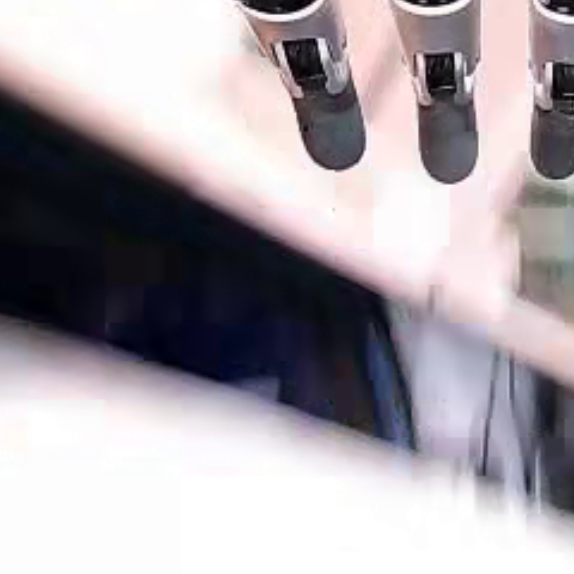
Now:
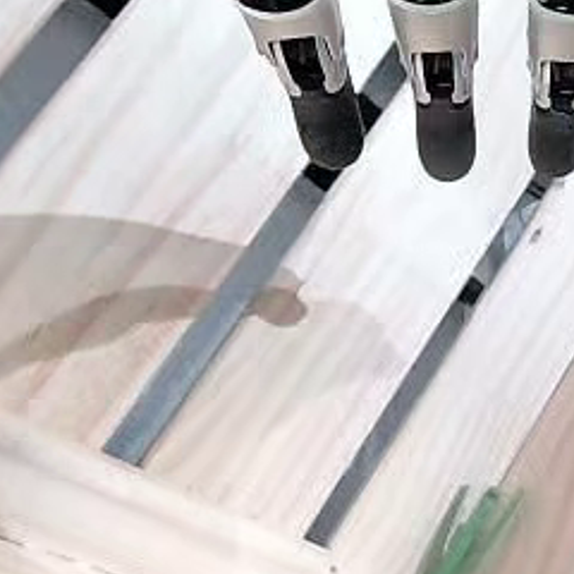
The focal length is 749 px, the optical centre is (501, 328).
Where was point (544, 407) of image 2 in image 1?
out of view
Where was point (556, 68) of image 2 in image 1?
on the gripper
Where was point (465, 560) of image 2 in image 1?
hidden
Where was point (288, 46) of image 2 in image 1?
on the gripper
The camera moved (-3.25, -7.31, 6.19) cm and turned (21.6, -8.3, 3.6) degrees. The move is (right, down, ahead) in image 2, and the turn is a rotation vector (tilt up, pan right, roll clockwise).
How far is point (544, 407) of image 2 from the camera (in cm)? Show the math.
In image 1: out of view, so can't triangulate
Estimated depth ≈ 30.5 cm
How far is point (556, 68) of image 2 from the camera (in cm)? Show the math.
In image 1: it moves with the camera, so can't triangulate
Estimated depth ≈ 15.6 cm
